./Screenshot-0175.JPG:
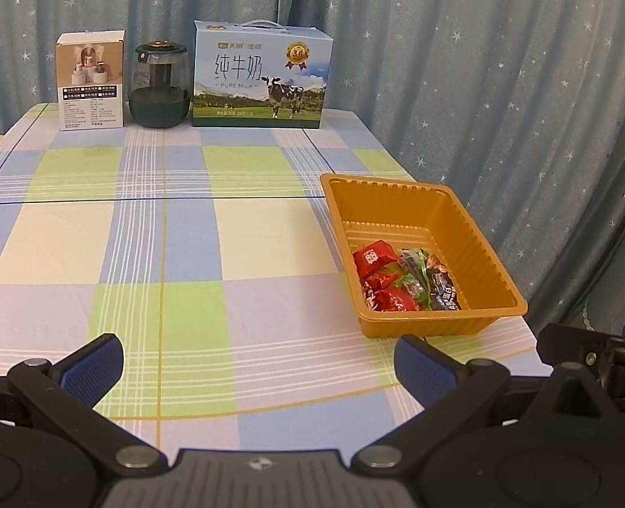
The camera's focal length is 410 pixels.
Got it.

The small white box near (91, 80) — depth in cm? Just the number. 66.6
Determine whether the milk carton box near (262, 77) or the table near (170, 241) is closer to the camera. table
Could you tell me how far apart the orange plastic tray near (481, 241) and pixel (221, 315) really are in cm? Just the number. 35.2
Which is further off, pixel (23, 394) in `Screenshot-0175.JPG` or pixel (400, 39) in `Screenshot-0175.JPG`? pixel (400, 39) in `Screenshot-0175.JPG`
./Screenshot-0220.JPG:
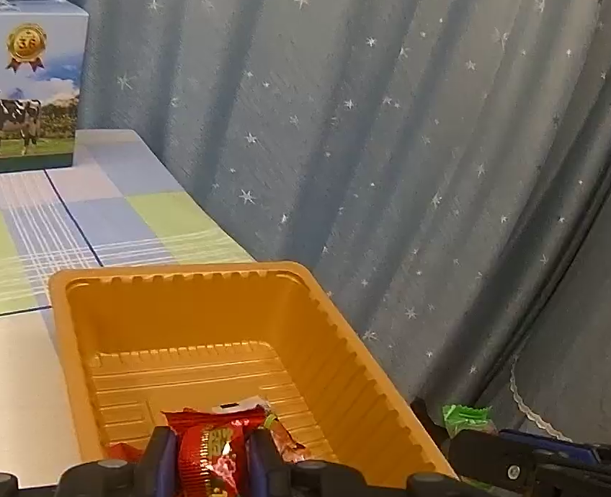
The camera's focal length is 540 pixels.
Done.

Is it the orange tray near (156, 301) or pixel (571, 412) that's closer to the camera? orange tray near (156, 301)
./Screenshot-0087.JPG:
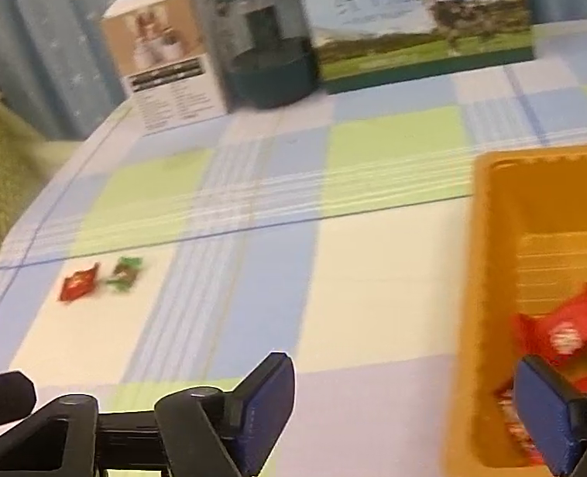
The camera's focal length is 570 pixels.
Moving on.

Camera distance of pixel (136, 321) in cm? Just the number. 50.9
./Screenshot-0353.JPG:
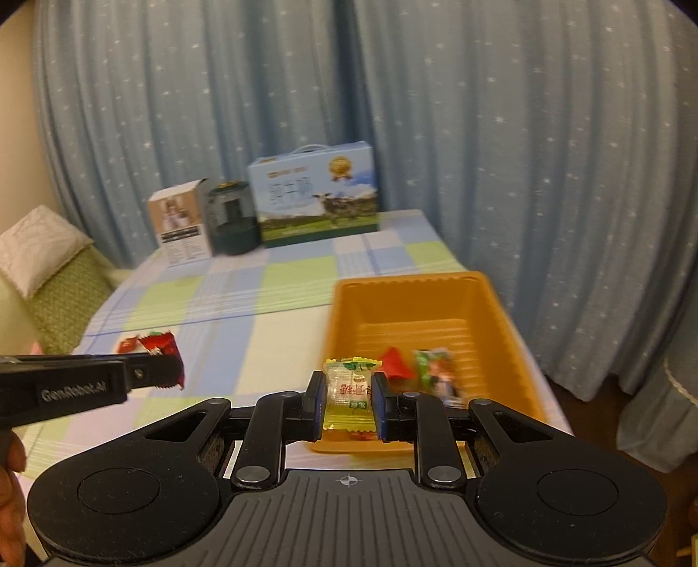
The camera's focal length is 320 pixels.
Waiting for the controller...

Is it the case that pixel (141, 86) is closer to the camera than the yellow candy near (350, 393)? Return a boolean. false
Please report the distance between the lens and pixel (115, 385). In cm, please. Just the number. 10.5
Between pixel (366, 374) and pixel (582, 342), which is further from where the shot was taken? pixel (582, 342)
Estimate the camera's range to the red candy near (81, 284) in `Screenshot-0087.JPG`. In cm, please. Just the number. 55.6
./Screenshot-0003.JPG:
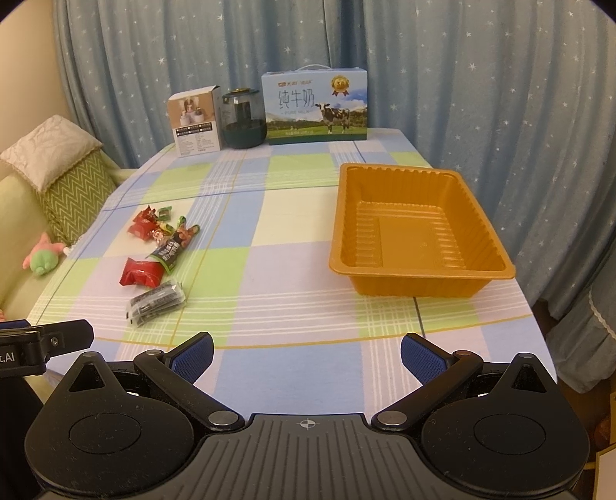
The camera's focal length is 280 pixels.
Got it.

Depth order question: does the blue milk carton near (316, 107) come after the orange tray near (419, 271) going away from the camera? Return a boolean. true
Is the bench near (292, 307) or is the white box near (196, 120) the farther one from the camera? white box
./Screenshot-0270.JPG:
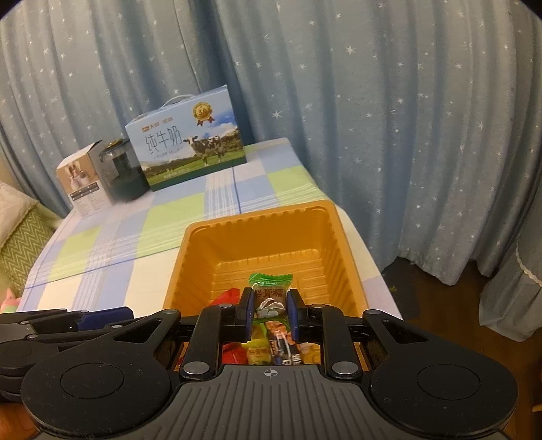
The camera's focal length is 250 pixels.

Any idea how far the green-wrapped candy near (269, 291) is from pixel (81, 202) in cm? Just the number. 75.1
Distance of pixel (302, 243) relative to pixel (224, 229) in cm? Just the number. 11.7
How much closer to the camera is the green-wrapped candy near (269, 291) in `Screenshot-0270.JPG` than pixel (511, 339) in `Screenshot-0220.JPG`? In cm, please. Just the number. 123.6
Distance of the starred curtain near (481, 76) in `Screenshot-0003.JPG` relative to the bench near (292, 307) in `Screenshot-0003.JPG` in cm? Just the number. 91.3
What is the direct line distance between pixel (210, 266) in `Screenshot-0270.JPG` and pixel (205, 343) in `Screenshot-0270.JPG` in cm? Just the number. 31.7
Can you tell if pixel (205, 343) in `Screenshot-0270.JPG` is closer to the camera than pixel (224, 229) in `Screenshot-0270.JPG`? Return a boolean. true
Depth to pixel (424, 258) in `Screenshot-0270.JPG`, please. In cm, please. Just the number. 108.4
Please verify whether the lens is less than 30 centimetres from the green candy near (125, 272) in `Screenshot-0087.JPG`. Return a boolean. false
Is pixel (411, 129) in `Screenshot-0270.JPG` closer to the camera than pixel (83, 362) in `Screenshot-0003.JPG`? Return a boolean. false
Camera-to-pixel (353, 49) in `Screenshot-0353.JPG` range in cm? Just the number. 71.1
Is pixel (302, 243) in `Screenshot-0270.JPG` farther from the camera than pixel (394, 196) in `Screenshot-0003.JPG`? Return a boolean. false
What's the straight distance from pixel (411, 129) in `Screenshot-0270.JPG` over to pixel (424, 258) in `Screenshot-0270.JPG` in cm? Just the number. 65.2
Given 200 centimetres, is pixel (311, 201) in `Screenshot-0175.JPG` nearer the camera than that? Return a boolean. true
